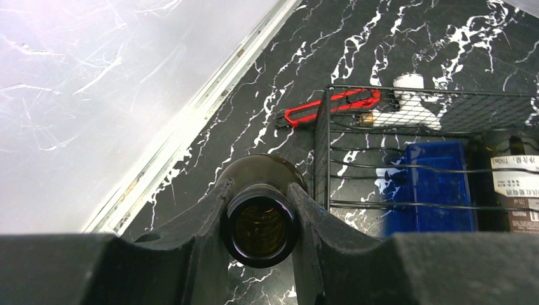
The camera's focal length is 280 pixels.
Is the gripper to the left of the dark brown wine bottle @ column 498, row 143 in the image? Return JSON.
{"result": true}
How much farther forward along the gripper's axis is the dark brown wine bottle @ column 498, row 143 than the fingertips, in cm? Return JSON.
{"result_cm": 13}
